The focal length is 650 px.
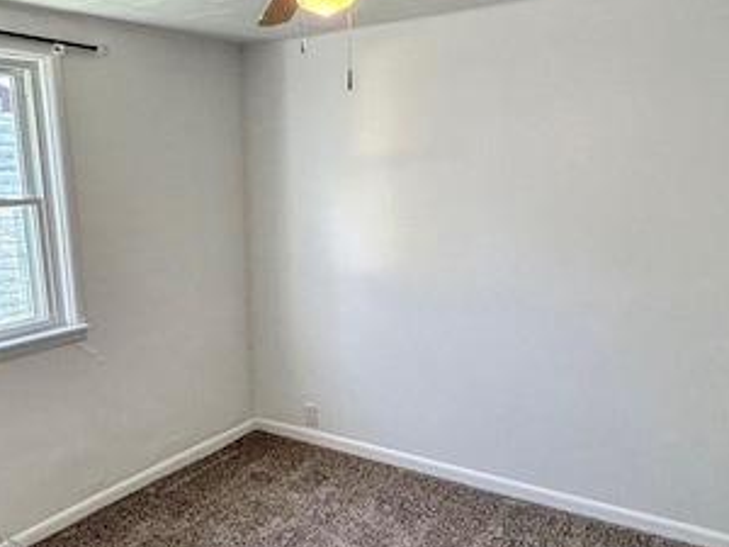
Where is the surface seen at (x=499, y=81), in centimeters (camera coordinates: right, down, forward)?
(56, -83, 299)

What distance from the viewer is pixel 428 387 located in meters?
3.35

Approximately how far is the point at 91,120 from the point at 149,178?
41 centimetres

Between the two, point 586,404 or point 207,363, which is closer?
point 586,404

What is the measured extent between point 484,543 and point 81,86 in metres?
2.63

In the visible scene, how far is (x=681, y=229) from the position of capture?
273cm

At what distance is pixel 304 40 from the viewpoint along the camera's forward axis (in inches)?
129

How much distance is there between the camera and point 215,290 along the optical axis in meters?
3.59

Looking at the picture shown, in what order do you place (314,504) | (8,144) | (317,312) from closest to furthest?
(8,144), (314,504), (317,312)

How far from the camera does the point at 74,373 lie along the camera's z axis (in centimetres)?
281

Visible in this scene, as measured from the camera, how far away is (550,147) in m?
2.92

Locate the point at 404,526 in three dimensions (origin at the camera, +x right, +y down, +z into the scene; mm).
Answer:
(162, 1137, 2899)

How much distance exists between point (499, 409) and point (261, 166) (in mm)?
1814

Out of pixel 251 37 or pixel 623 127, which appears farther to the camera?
pixel 251 37

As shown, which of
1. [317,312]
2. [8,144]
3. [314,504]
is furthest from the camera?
[317,312]

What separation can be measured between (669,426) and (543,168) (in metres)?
1.19

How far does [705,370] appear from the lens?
2.74 m

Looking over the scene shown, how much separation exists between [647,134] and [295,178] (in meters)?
1.69

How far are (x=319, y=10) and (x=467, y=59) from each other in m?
1.51

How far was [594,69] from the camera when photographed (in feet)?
9.20

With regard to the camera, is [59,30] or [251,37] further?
[251,37]

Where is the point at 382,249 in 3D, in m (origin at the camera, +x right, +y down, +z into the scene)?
(0.07, -0.12, 3.37)

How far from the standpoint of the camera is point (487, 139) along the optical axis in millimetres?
3051
